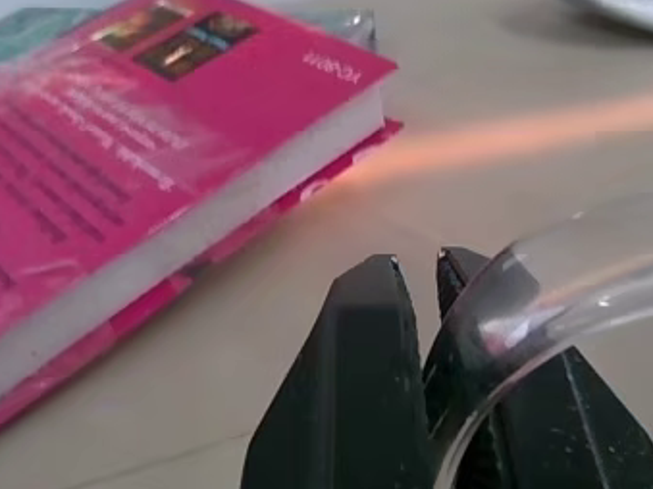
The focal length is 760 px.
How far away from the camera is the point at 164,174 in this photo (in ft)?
0.827

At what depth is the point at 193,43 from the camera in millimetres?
315

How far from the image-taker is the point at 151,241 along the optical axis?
0.768ft

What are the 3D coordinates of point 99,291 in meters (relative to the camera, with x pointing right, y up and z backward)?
(-0.067, -0.014, -0.230)

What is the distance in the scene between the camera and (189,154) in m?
0.257

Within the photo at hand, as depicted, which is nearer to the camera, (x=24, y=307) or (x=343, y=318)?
(x=343, y=318)

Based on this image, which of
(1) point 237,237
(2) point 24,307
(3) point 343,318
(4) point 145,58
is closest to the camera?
(3) point 343,318

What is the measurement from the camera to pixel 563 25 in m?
0.462

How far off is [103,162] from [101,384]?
7.4cm

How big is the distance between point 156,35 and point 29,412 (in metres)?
0.167

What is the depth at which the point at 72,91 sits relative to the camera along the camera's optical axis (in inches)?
11.99

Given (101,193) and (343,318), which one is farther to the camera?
(101,193)

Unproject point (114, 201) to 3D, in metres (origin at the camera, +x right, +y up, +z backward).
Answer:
(-0.067, 0.014, -0.246)

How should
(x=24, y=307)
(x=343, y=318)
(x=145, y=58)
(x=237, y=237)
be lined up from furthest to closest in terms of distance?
(x=145, y=58) → (x=237, y=237) → (x=24, y=307) → (x=343, y=318)

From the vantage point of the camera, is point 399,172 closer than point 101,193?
No

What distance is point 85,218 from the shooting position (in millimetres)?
242

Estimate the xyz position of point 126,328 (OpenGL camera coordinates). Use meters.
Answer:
(-0.062, -0.026, -0.242)

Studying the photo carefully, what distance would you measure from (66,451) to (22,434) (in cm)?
1.8

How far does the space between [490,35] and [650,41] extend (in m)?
0.092

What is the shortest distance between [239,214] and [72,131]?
7.5 centimetres

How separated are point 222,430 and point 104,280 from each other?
0.056 metres

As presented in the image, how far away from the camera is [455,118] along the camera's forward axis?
0.375m

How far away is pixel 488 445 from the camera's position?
0.220ft
